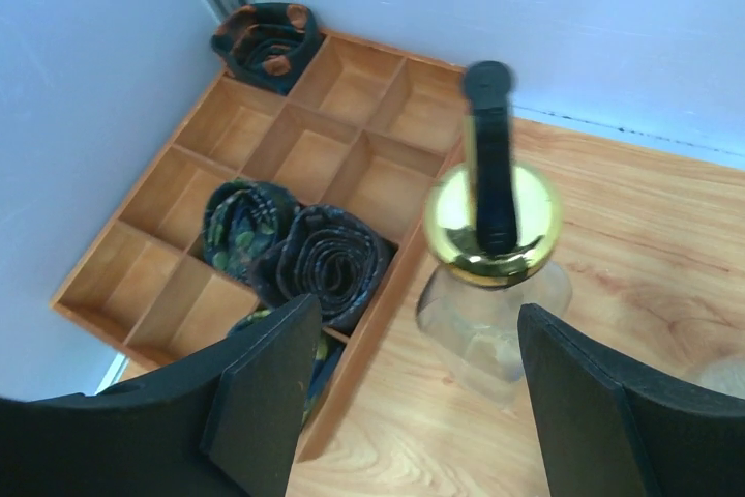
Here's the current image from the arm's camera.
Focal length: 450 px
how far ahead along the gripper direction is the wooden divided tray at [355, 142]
about 24.0 centimeters

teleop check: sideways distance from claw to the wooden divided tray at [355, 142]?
6.0 centimeters left

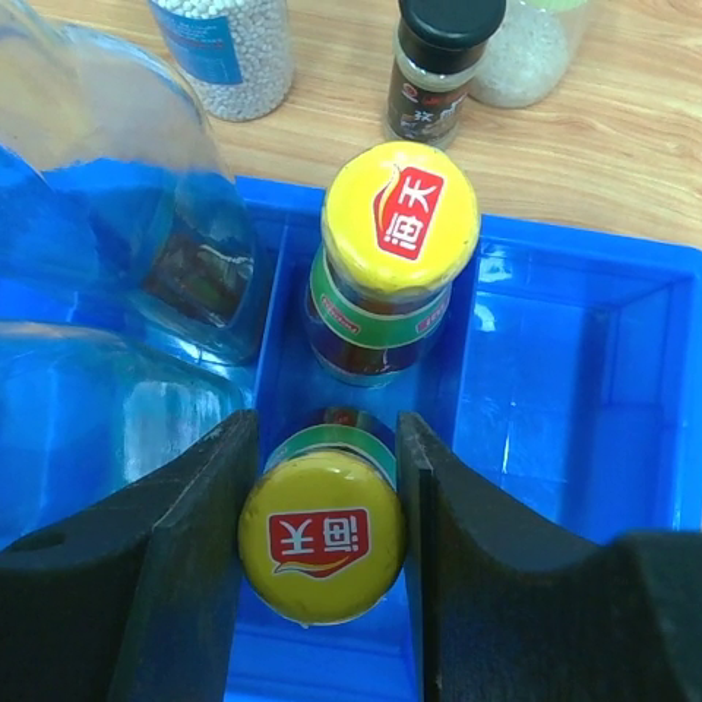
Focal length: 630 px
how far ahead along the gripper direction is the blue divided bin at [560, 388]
about 10.9 centimeters

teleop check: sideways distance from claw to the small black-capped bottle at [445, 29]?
4.0 centimeters right

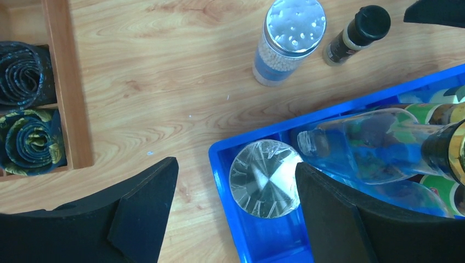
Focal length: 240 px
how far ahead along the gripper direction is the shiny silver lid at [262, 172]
about 2.4 centimeters

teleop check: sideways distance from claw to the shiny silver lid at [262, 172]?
2.2 centimeters right

